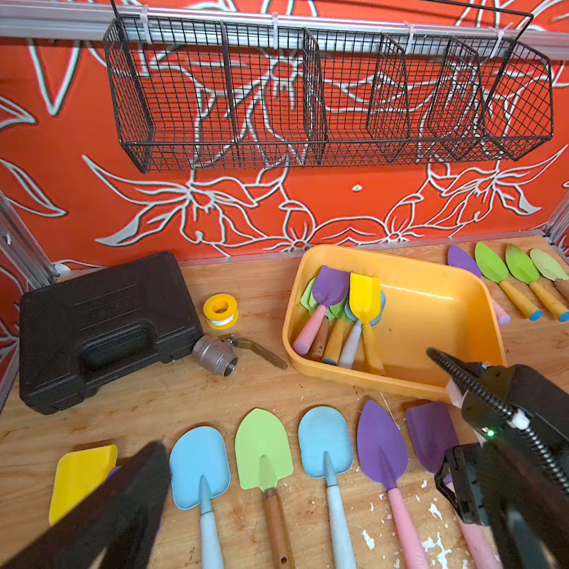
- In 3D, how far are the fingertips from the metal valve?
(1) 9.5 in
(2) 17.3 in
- 2
